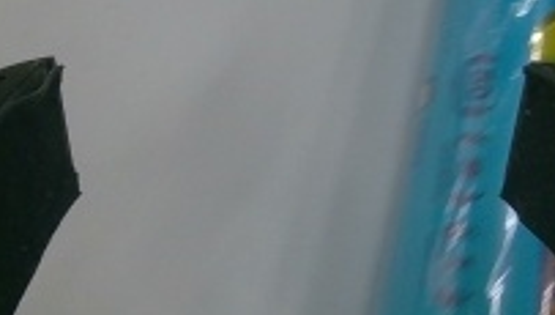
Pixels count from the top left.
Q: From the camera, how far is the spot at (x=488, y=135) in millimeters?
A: 192 mm
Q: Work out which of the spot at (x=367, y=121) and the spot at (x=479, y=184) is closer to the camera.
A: the spot at (x=479, y=184)
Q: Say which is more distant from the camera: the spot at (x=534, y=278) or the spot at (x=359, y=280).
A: the spot at (x=359, y=280)
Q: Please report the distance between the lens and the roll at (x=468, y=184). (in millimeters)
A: 187 mm
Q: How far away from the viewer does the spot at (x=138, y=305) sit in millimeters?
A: 187 mm
